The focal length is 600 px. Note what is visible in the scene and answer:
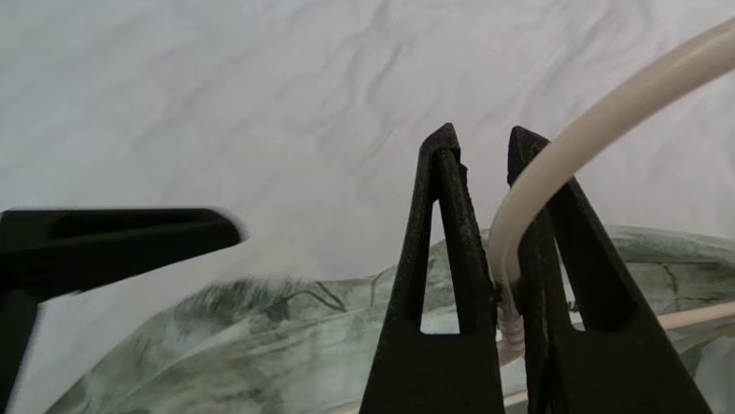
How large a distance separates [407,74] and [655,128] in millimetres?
238

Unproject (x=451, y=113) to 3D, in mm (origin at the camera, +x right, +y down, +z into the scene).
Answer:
(79, -88, 560)

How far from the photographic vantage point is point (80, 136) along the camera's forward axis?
0.622m

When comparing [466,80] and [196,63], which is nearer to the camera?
[466,80]

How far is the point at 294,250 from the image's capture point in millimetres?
539

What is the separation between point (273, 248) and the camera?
54.3 centimetres

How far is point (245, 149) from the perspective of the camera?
589mm

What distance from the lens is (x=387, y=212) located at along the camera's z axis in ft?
1.754

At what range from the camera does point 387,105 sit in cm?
57.8

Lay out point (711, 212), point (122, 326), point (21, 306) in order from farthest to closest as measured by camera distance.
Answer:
point (122, 326)
point (711, 212)
point (21, 306)

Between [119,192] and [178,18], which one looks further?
[178,18]

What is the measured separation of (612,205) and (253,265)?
0.312m

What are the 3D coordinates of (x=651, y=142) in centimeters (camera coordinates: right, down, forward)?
(25.1, -5.7, 50.7)

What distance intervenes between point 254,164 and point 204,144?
5.7 centimetres

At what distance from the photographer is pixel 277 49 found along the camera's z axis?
24.81 inches

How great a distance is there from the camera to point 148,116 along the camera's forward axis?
622 millimetres

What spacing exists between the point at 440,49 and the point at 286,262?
0.833 ft

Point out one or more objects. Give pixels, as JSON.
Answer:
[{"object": "hanger", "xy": [713, 49]}]
